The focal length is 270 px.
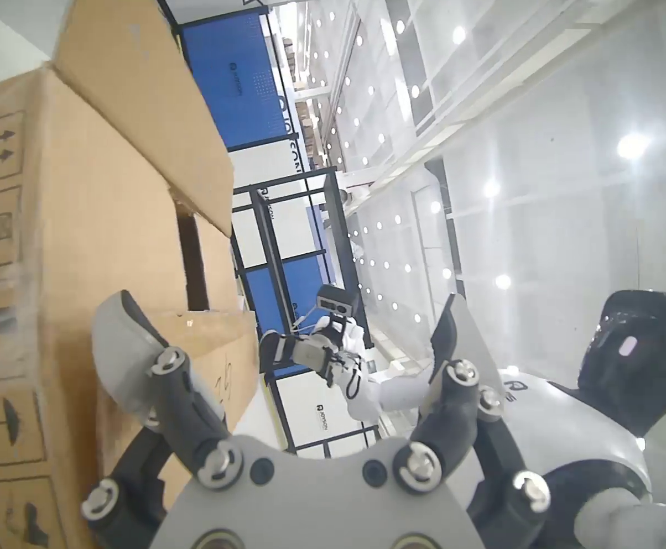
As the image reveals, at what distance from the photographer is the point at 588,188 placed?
135.28 inches

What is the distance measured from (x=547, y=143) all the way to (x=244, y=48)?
13.516ft

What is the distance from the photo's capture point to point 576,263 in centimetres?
363.4

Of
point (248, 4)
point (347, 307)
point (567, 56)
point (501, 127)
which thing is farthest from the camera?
point (501, 127)

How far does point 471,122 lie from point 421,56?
1.330m

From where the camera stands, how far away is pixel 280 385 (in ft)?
10.484

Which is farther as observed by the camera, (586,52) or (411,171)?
(411,171)

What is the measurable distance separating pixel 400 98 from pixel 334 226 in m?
4.630

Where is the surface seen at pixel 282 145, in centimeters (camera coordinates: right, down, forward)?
(-58.9, -152.1, 312.0)

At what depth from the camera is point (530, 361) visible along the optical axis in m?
4.306

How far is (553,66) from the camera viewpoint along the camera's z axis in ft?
11.283

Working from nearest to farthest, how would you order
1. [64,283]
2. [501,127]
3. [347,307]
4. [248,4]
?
[64,283], [347,307], [248,4], [501,127]

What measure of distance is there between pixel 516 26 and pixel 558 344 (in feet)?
14.433

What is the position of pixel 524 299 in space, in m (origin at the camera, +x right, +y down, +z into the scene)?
(3.084, 0.399, 4.297)

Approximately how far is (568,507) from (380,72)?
235.87 inches

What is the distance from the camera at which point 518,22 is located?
3.246 metres

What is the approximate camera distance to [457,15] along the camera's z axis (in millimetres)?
3661

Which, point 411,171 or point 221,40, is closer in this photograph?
point 221,40

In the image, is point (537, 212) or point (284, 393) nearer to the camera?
point (284, 393)

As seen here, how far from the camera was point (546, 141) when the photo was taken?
12.186 feet

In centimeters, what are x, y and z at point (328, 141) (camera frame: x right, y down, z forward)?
(-10.3, -287.7, 578.9)

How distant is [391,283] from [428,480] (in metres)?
6.198

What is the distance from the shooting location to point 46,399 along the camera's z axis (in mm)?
70
